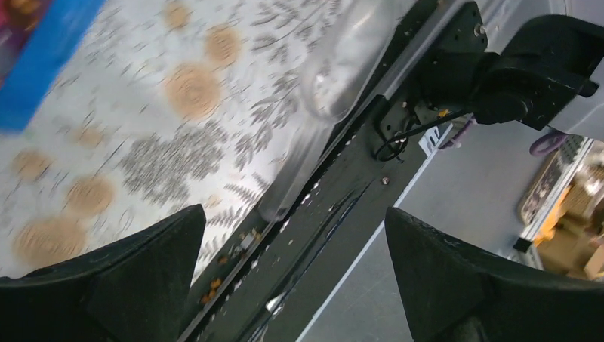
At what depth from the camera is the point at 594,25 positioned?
266 millimetres

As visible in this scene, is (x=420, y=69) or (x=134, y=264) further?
(x=420, y=69)

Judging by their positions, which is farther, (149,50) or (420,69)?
(420,69)

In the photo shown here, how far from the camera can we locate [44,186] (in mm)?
212

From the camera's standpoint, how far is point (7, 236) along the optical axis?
0.681ft

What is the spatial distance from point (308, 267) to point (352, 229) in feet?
0.226

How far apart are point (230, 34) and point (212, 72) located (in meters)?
0.033

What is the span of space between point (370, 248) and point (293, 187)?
158mm

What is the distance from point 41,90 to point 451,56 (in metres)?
0.366

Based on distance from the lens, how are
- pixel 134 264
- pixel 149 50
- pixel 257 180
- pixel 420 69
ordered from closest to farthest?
pixel 134 264 → pixel 149 50 → pixel 257 180 → pixel 420 69

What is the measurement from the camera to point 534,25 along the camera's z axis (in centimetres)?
28.6

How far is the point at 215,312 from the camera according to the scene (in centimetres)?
31.3

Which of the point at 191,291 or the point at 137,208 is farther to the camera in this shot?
the point at 191,291

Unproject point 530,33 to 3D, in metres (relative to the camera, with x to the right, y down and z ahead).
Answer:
(0.198, -0.119, 0.283)

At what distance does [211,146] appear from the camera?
0.878 feet

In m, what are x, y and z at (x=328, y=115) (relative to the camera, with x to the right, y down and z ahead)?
(0.027, -0.055, 0.325)

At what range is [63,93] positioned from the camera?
0.205 m

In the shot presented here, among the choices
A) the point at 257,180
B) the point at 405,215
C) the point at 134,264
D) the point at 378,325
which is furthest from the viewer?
the point at 378,325

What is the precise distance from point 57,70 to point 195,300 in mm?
233

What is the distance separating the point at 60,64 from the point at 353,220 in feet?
1.002

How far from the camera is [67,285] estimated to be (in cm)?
6.1

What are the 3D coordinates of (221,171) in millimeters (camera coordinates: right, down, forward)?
(-69, 1, 279)

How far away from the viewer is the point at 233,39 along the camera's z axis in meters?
0.255
